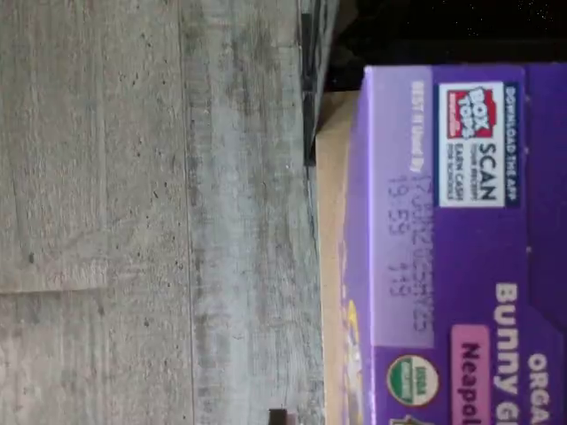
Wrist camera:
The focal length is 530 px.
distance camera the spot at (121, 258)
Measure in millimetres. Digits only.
377
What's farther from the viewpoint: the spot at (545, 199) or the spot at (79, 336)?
spot at (79, 336)
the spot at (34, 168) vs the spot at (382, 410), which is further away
spot at (34, 168)
